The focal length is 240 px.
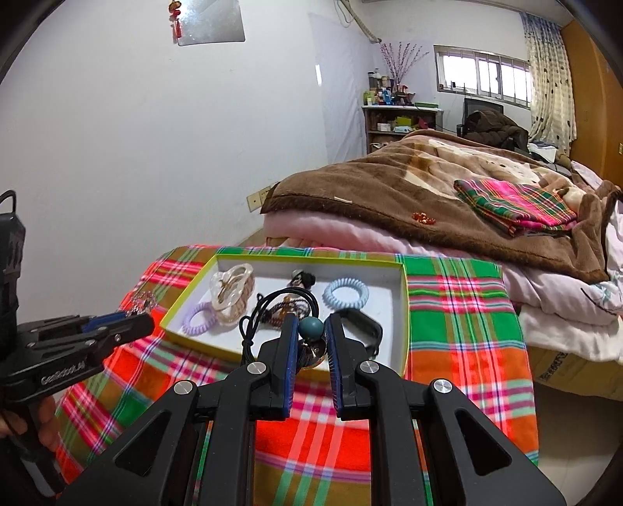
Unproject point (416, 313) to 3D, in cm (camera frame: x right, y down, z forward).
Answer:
(12.3, 5.9, 25.3)

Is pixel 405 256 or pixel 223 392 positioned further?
pixel 405 256

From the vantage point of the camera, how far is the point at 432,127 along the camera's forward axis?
1.72m

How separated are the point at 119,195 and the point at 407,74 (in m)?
2.60

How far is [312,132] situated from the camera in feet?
4.79

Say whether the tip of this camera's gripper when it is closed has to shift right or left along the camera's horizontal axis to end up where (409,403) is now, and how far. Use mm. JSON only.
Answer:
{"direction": "right", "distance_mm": 31}

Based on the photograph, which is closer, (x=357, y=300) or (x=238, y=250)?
(x=357, y=300)

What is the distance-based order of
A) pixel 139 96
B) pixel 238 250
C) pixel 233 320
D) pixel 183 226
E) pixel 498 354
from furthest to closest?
pixel 183 226 → pixel 139 96 → pixel 238 250 → pixel 233 320 → pixel 498 354

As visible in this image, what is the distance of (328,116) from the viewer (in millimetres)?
1548

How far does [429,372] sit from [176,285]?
0.38 metres

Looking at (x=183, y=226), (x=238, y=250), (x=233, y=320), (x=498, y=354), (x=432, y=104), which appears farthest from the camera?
(x=432, y=104)

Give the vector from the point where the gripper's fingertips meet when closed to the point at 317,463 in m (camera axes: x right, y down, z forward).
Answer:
(0.006, 0.129, 0.015)

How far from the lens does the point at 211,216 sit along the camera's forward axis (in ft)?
3.52

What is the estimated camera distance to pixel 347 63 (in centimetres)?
151.2

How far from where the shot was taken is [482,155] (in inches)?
36.71

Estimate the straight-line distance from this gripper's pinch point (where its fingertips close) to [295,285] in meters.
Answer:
0.17

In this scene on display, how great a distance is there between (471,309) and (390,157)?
2.002 feet

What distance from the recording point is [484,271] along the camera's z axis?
28.3cm

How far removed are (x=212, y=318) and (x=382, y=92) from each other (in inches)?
94.34

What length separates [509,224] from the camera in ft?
1.33

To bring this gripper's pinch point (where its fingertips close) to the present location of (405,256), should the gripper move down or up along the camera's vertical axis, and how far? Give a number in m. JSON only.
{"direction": "up", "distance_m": 0.044}

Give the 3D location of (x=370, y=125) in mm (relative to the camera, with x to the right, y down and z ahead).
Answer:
(587, -1321, 2011)

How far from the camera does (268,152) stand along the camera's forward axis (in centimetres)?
123.5

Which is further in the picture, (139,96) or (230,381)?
(139,96)

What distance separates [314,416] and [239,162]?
1177 millimetres

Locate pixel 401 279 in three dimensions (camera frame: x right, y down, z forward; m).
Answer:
(0.111, 0.022, 0.277)

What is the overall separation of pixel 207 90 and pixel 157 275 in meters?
0.93
